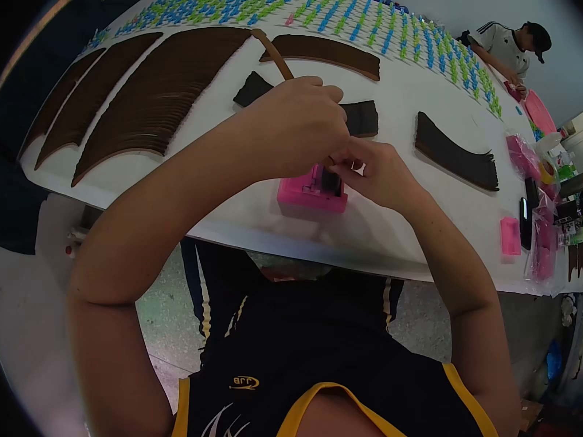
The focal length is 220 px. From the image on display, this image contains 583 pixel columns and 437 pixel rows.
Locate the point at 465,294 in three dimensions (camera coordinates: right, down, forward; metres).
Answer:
(0.248, 0.111, 0.235)

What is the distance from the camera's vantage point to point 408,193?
26.1 centimetres

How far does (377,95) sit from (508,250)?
0.522m

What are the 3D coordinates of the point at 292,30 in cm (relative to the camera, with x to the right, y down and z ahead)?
(-1.2, -55.1, 48.0)

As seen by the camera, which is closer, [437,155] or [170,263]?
[437,155]

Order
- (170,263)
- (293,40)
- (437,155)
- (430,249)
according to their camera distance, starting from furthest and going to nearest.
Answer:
(170,263)
(293,40)
(437,155)
(430,249)

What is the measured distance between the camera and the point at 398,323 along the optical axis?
3.250 feet

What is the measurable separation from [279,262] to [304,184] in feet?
2.606

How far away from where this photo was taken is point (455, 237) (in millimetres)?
254

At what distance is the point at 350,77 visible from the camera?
1.458ft

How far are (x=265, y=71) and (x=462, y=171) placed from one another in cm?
51.5

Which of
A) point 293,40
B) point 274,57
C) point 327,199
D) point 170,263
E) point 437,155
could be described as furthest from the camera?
point 170,263

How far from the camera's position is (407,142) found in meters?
0.421

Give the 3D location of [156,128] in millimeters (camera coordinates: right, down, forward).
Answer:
(-280, -182, 368)

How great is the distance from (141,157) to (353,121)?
0.432m

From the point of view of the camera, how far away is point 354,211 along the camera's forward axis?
373mm

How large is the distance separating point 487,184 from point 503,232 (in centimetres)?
13.6

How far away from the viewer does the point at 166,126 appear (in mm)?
369

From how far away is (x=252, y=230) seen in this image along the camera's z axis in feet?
1.258

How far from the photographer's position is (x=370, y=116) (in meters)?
0.415

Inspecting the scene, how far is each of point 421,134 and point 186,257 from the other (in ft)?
2.018

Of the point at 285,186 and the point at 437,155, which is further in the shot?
the point at 437,155
